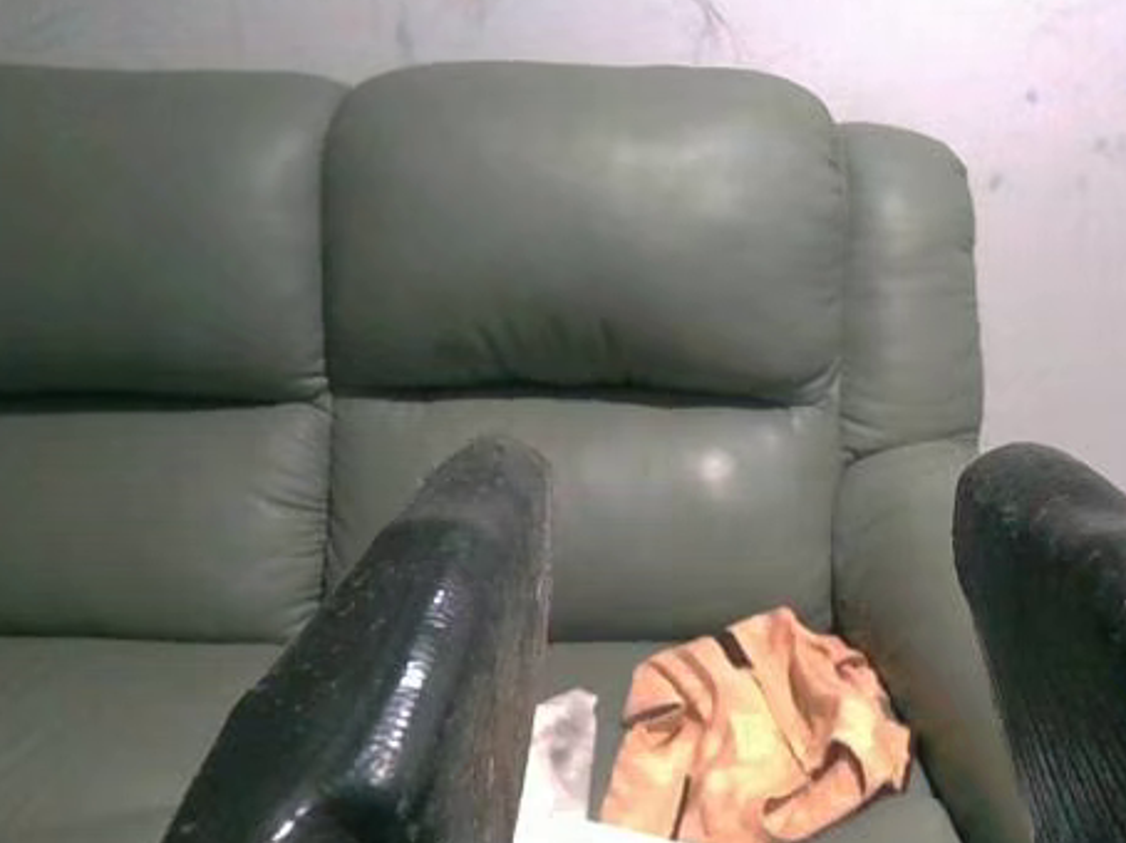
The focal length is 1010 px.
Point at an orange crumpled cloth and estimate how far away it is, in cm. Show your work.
Location: (760, 740)
Edges: (607, 793), (883, 689)
Apparent span = √((883 − 607)² + (793 − 689)²) = 295 px
Physical span ≈ 25.0 cm
Depth = focal length × physical span / apparent span = 1010 × 25.0 / 295 = 85.6 cm
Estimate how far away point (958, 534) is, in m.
0.11
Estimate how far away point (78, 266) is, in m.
0.97
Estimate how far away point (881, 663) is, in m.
0.88
